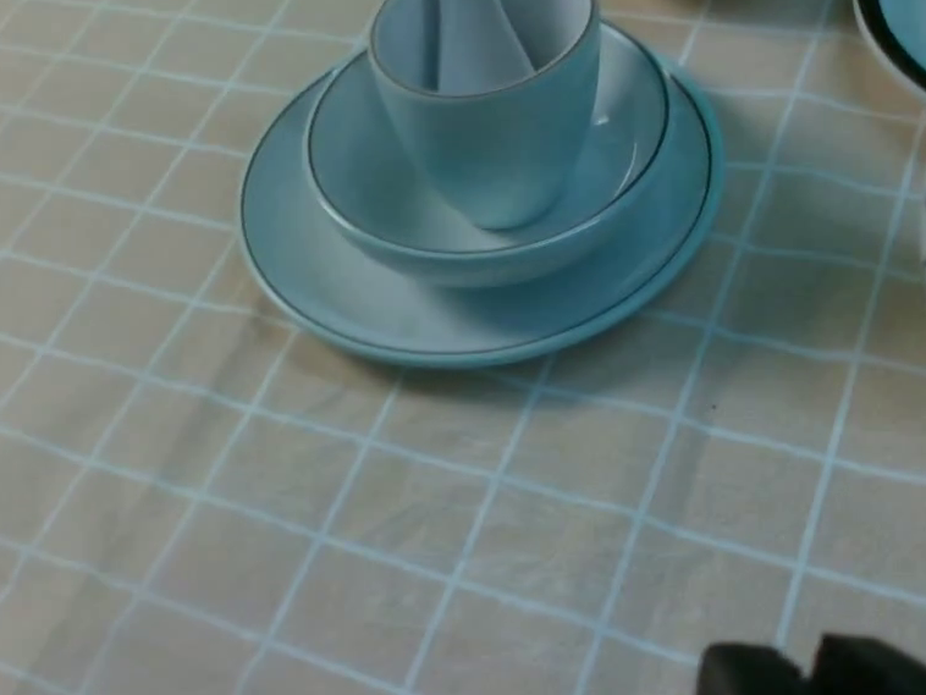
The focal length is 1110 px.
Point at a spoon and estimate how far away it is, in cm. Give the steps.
Location: (486, 64)
Edge pixels: (439, 35), (516, 33)
Apparent span = sqrt((516 - 439)^2 + (35 - 33)^2) = 77 px
Real span ≈ 2.6 cm
Distance = focal length * real span / apparent span = 1110 * 2.6 / 77 = 37.5 cm
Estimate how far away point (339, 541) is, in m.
0.36
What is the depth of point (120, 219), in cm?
46.8
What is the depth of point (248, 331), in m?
0.42
